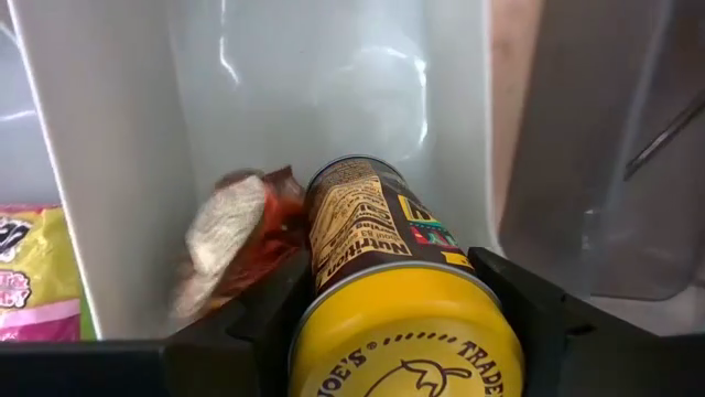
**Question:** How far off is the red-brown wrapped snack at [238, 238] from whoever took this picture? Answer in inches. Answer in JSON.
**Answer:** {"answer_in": 4.2}

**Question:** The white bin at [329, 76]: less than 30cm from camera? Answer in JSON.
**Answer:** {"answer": true}

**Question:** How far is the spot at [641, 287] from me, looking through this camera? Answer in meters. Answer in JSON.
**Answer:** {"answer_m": 0.210}

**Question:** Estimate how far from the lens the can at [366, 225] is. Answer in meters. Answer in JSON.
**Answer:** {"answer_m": 0.086}

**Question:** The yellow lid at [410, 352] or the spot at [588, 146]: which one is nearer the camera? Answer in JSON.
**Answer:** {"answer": "yellow lid at [410, 352]"}

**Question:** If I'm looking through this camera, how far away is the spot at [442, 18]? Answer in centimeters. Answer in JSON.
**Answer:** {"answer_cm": 17.0}

